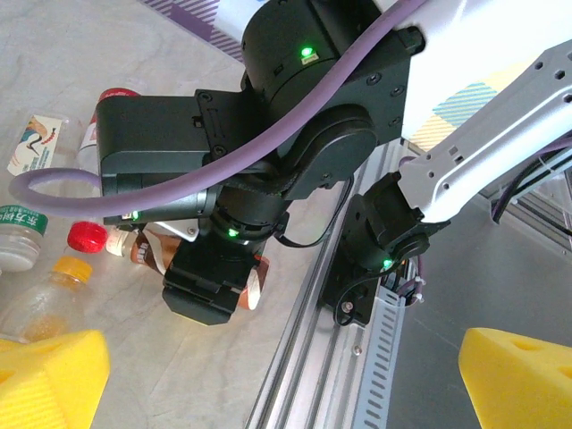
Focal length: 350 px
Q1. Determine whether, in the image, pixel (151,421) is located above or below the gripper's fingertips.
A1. below

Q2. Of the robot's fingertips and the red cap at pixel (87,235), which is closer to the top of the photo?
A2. the red cap at pixel (87,235)

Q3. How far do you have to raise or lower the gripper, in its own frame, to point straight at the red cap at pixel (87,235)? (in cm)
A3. 8.6 down

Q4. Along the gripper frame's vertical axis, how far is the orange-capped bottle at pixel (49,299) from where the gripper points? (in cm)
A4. 13.0 down

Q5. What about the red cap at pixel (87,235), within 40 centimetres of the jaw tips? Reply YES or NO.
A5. YES

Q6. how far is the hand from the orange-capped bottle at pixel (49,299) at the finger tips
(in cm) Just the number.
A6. 30.1

